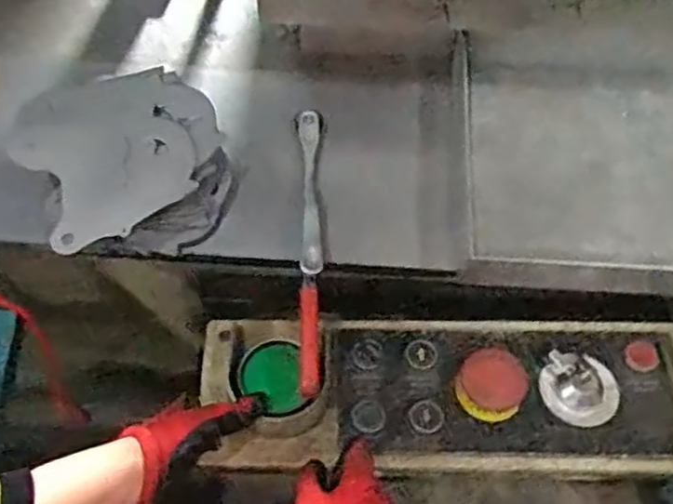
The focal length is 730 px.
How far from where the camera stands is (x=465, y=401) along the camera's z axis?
0.654 meters

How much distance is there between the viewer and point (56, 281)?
3.075 feet

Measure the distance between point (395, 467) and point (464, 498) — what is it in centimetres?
75.0

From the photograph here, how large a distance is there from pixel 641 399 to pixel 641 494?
0.706 metres

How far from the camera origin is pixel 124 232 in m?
0.579

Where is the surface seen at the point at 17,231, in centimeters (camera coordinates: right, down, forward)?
(-28.1, -1.8, 63.0)

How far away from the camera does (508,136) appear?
2.332 feet

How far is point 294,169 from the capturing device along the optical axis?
0.747 metres

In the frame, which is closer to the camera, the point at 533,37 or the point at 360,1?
the point at 360,1

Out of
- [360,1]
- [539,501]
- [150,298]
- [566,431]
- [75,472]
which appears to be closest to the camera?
[75,472]

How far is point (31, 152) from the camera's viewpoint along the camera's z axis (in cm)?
60.7

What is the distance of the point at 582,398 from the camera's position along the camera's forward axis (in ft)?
2.167

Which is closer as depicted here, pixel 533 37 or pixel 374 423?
pixel 374 423

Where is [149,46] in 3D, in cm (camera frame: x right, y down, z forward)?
(-19.4, -21.2, 74.4)

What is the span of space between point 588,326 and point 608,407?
3.32 inches

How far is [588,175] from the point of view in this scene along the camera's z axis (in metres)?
0.692

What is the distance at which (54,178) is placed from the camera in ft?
2.005

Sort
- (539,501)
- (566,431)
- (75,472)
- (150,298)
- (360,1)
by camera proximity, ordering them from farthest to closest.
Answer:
(539,501) > (150,298) > (566,431) > (360,1) > (75,472)

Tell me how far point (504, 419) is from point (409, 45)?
1.174 ft

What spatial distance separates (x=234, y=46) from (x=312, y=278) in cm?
26.8

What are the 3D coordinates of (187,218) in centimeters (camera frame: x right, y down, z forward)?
(-13.1, -2.9, 63.2)

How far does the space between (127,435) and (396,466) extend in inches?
9.27
